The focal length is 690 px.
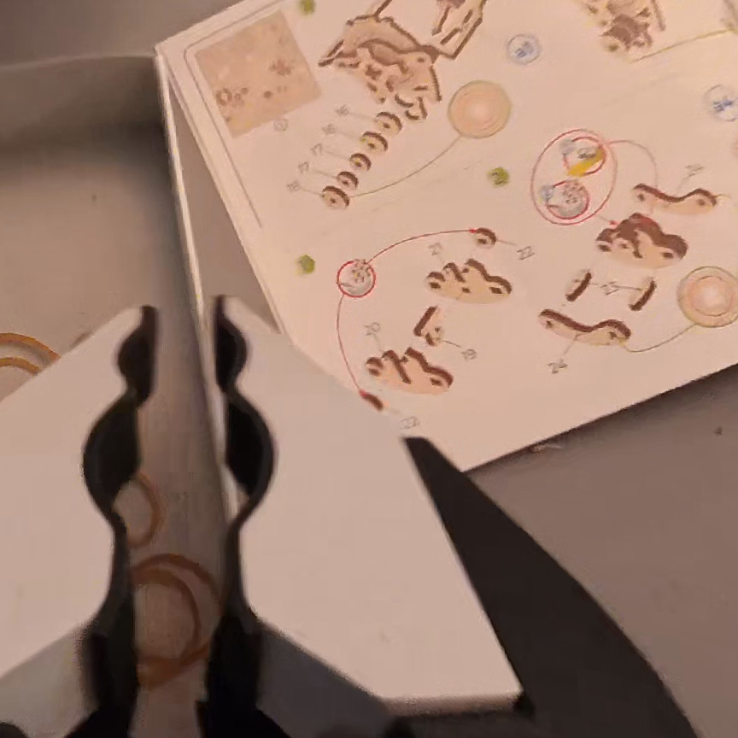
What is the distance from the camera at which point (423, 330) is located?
0.187m

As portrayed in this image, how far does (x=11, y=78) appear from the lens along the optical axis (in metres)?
0.151

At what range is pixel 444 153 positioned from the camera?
190 mm

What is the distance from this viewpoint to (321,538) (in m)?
0.082

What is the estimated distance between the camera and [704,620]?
0.649 ft

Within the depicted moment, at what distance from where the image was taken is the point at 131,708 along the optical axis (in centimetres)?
16.0

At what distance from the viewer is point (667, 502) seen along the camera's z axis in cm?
20.0

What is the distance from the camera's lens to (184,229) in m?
0.164

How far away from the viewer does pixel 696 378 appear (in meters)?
0.206
